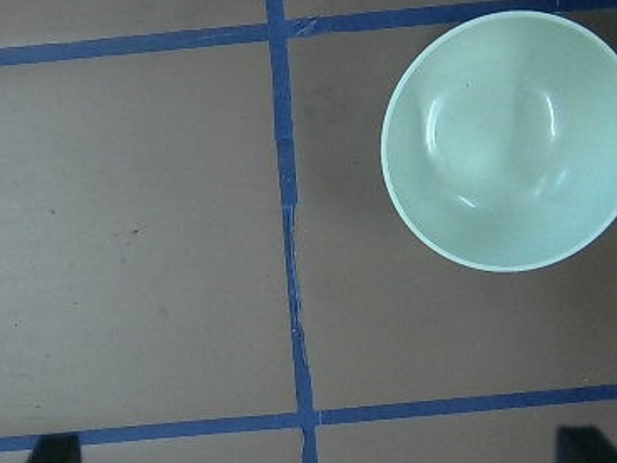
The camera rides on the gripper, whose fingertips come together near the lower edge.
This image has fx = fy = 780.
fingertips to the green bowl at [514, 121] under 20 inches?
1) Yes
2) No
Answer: 1)
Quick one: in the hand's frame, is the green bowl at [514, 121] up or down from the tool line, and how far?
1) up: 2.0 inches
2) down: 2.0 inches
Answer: 1)
